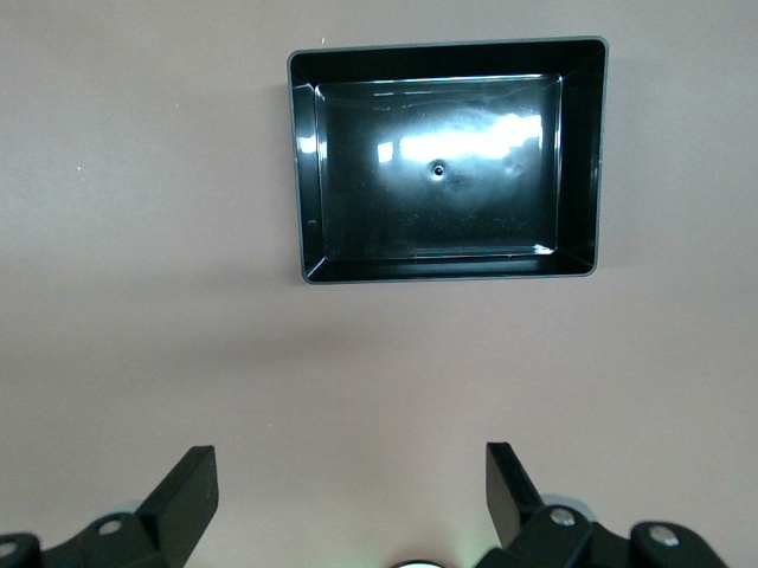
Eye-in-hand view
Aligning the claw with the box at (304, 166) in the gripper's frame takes 7.7 cm to the left and 15.6 cm up.
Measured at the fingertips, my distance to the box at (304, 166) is 43.7 cm.
